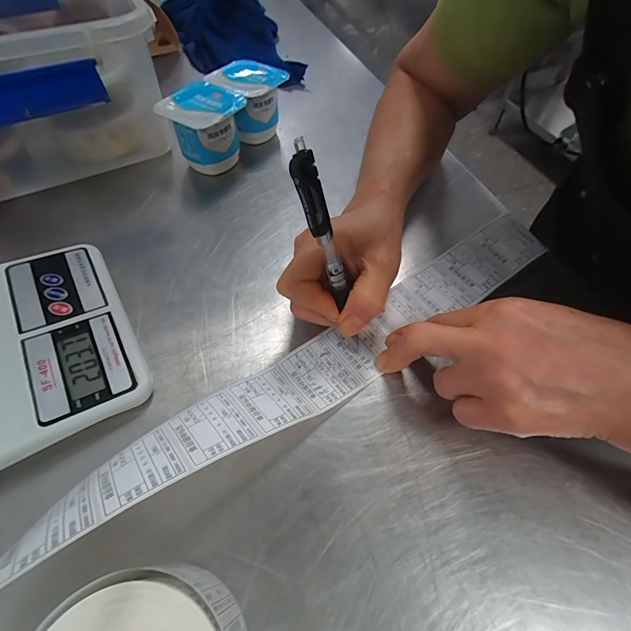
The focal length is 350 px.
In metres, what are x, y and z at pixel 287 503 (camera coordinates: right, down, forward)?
(-0.016, 0.111, 0.207)

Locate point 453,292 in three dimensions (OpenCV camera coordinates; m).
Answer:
(0.114, -0.019, 0.290)

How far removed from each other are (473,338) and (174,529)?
19.6cm

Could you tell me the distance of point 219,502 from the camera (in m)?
0.204

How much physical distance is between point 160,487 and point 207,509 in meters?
0.047

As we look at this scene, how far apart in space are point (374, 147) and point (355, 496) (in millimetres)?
291

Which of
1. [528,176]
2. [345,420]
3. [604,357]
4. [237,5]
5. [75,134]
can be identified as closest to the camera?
[604,357]

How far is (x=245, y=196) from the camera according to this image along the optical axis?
0.351 metres

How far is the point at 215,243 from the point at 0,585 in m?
0.252

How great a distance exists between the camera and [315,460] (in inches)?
8.62

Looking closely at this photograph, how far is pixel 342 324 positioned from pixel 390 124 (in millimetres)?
220

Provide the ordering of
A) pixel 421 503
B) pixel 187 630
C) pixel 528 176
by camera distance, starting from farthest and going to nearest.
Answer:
pixel 528 176 → pixel 421 503 → pixel 187 630

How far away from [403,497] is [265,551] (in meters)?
0.084

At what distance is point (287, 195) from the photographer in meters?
0.354

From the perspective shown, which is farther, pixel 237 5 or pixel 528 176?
pixel 528 176

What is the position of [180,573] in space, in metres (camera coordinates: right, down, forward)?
(-0.071, 0.136, 0.185)

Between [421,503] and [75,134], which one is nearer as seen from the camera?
[421,503]

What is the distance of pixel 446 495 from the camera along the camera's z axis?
0.686 feet

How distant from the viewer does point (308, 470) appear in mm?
216

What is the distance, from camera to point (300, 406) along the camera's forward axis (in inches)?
8.92

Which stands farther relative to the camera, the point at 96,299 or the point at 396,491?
the point at 96,299

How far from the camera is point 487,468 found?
21.8 cm

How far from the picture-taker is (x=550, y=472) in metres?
0.217
